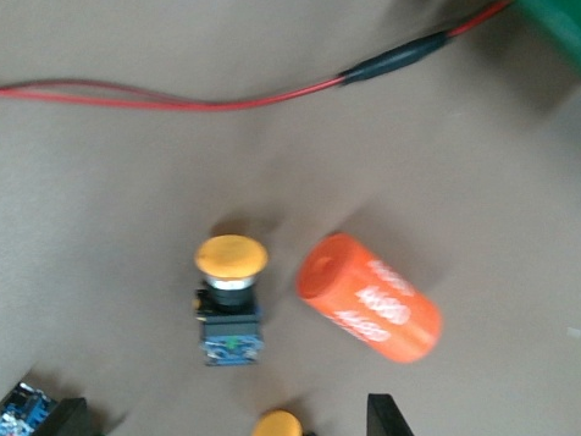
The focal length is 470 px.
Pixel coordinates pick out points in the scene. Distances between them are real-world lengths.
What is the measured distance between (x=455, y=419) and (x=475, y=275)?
13.8 cm

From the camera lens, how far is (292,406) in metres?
0.351

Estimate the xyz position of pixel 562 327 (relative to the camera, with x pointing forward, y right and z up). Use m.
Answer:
(0.357, 0.199, -0.081)

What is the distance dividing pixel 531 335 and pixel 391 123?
0.204 m

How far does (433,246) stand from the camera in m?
0.308

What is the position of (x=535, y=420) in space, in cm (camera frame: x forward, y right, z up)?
(39.9, 20.2, -16.8)

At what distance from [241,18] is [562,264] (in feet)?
0.867

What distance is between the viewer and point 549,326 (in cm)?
35.4

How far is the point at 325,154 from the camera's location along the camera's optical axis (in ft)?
0.883

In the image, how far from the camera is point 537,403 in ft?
1.281

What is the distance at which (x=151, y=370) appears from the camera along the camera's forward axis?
31.5cm

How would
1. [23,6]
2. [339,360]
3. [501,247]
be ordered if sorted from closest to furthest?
[23,6], [501,247], [339,360]

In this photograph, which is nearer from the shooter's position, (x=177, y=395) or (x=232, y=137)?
(x=232, y=137)

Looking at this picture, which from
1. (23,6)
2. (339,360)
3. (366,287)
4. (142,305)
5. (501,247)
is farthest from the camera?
(339,360)

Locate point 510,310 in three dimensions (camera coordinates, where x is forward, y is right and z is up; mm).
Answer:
(341, 155, -66)

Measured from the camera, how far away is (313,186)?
0.276 meters

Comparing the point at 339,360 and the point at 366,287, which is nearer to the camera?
the point at 366,287

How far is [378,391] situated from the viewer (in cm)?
35.8

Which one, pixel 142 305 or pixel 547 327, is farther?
pixel 547 327

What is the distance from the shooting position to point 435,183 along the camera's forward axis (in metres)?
0.289

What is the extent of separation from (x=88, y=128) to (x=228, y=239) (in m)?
0.096

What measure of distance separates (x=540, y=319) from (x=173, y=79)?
0.300 meters

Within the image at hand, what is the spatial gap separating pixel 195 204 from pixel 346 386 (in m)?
0.182
